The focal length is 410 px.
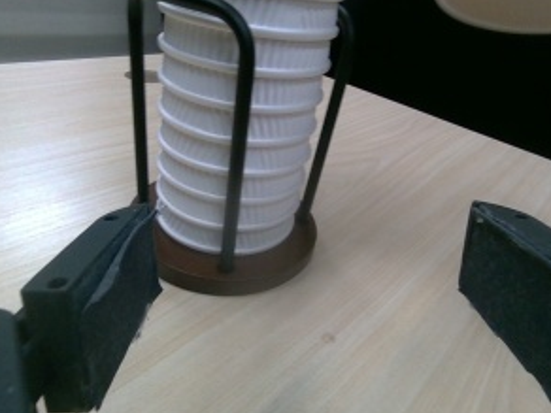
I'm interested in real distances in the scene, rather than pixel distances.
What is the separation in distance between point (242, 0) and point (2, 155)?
217mm

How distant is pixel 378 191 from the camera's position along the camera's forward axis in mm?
317

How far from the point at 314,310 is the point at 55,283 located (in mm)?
150

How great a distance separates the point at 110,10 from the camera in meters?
1.616

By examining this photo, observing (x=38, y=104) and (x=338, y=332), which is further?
(x=38, y=104)

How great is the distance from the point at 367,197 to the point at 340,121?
159mm

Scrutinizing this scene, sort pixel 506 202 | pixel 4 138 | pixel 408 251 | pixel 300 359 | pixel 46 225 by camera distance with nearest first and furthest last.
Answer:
pixel 300 359, pixel 46 225, pixel 408 251, pixel 4 138, pixel 506 202

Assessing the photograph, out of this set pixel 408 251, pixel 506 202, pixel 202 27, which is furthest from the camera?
pixel 506 202

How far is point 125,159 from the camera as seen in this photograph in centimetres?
29.4

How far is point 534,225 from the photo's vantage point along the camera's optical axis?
8.5cm

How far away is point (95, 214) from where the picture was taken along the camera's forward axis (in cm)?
23.5

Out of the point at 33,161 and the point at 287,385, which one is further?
the point at 33,161

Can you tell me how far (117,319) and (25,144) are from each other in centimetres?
26.8

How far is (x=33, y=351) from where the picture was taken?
2.49 inches

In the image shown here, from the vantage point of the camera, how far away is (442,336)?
19.9 cm

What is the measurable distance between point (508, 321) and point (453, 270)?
0.173 metres

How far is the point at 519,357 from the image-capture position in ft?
0.264

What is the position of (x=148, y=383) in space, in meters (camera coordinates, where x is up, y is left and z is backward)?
(-0.067, 0.048, -0.154)

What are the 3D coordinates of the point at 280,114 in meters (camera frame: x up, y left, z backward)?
(0.038, -0.002, -0.170)

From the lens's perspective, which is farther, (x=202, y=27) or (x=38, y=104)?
(x=38, y=104)

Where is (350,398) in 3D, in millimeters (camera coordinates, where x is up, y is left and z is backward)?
(-76, -29, -163)

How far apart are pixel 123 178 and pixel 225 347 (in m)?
0.150

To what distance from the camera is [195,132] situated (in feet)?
0.566
